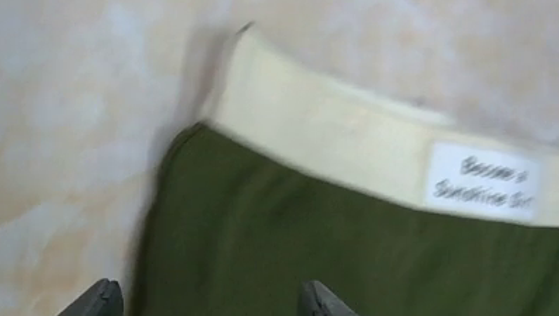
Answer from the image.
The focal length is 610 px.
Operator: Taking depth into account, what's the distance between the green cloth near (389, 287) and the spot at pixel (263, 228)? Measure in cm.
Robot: 6.7 cm.
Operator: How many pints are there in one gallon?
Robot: 8 pints
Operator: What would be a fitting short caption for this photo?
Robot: Green garment with a cream band
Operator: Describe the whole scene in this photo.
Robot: A dark green piece of fabric with a cream band along its top edge lies on a mottled, pale beige surface. A white label with blurry dark lettering is on the band at the right. Two dark gripper tips poke in at the bottom of the view.
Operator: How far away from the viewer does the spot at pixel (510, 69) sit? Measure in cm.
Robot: 31.3 cm.
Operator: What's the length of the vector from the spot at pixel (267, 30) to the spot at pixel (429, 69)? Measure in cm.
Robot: 8.2 cm.
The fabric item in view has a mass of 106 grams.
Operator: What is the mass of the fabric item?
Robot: 106 grams
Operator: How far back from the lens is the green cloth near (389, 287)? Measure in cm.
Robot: 26.3 cm.
